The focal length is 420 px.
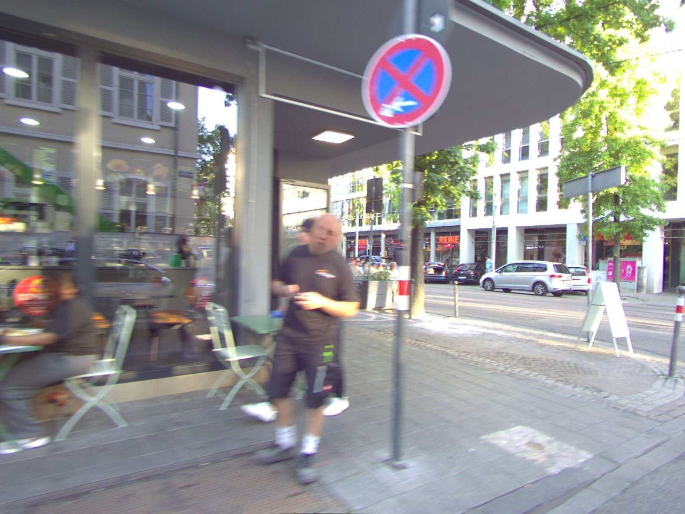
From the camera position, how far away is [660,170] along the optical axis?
82.6 ft

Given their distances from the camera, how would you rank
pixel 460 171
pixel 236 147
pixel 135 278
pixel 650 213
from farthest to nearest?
pixel 650 213
pixel 460 171
pixel 135 278
pixel 236 147

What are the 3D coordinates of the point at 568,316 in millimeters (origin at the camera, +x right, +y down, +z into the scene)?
(6322, 1604, 12126)

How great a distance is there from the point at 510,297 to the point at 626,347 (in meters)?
9.58

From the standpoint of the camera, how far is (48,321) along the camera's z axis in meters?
2.90

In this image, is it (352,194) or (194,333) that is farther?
(352,194)

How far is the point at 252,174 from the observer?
14.3 ft

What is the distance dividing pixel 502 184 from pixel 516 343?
25652 millimetres

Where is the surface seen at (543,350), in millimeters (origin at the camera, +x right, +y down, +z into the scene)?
(3339, 1498, 7179)

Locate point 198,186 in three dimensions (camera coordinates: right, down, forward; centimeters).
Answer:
(-465, -220, 1342)

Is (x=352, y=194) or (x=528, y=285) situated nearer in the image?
(x=528, y=285)

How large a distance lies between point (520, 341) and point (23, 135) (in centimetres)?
1453

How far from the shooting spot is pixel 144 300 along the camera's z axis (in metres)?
7.41

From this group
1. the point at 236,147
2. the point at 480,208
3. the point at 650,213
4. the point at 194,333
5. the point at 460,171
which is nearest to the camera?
the point at 236,147

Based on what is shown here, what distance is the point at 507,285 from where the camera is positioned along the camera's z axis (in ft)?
71.8

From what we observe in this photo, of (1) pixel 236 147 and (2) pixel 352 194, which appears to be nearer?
(1) pixel 236 147

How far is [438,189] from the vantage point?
1202 centimetres

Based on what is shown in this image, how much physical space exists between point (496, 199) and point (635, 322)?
20.2 m

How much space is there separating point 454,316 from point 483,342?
3.73 meters

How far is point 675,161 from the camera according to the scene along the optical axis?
882 inches

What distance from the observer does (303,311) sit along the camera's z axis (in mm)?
2601

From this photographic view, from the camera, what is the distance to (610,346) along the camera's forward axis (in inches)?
278

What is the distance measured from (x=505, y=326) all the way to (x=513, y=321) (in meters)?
1.74
